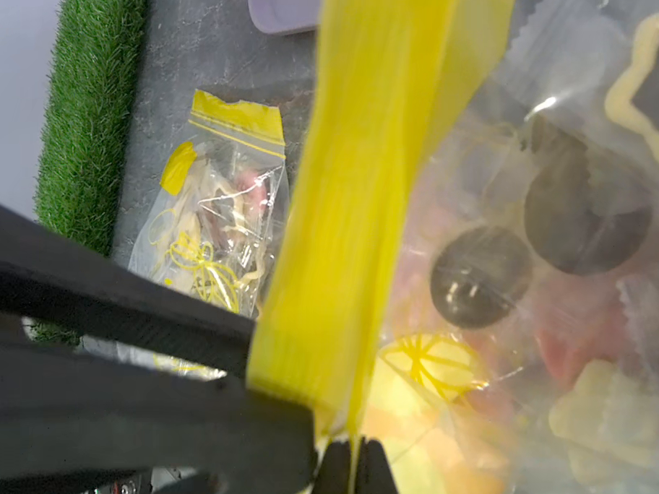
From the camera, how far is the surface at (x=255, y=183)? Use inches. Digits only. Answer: 11.3
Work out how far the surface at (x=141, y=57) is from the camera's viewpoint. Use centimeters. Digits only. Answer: 47.1
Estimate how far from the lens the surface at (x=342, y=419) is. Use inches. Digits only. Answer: 3.9
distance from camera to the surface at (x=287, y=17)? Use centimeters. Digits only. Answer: 30.7
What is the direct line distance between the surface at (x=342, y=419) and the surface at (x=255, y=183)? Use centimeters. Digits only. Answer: 20.5
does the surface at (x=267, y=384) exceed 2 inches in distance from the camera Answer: yes
